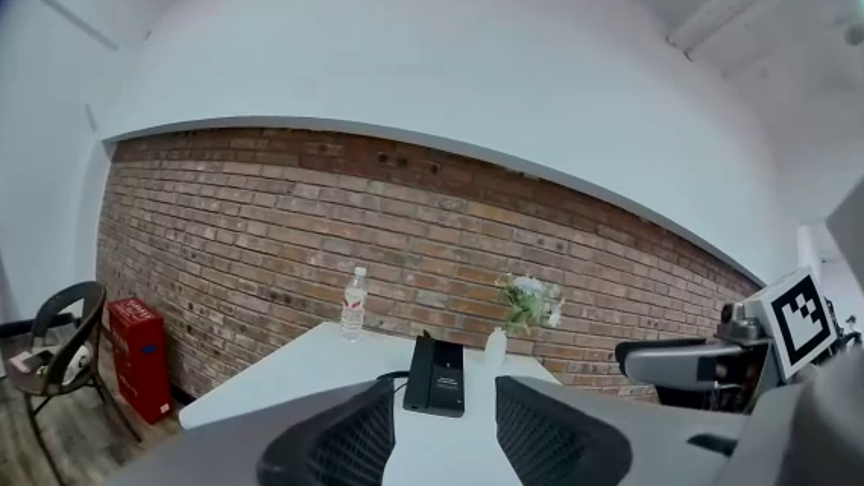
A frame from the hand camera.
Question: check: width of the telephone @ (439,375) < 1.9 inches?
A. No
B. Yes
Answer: A.

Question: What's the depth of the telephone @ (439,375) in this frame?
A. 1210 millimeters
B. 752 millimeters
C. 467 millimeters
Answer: C.

